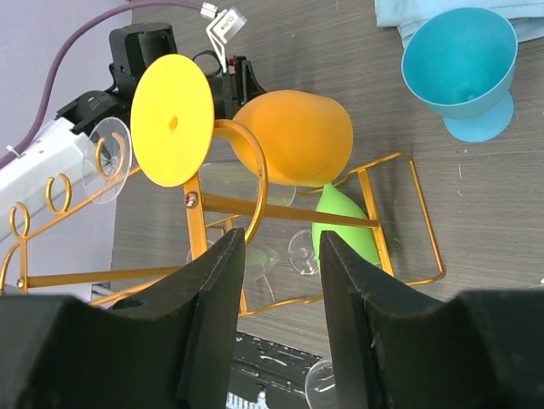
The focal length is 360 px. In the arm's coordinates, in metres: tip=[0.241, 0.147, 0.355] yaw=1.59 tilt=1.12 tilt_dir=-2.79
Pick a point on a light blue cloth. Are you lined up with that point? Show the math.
Light blue cloth: at (540, 3)
Where the gripper would land, going straight down: (443, 241)
Gap right in the picture ≈ 0.118 m
Gap up in the picture ≈ 0.239 m
Picture right, in the arm's axes = (cos(yaw), sin(yaw)) = (cos(1.59), sin(1.59)) = (-0.019, 1.000)
Picture up, in the arm's axes = (-sin(yaw), cos(yaw)) = (-1.000, -0.019)
Move = gap right × picture right + gap up × picture up = 0.118 × (-0.019, 1.000) + 0.239 × (-1.000, -0.019) = (-0.241, 0.113) m
Target = tip + move = (0.241, 0.147) + (-0.241, 0.113) = (0.000, 0.260) m
Length of the move = √((-0.241)² + 0.113²) = 0.266 m
Lined up (within 0.02 m)? 0.266 ≥ 0.02, so no
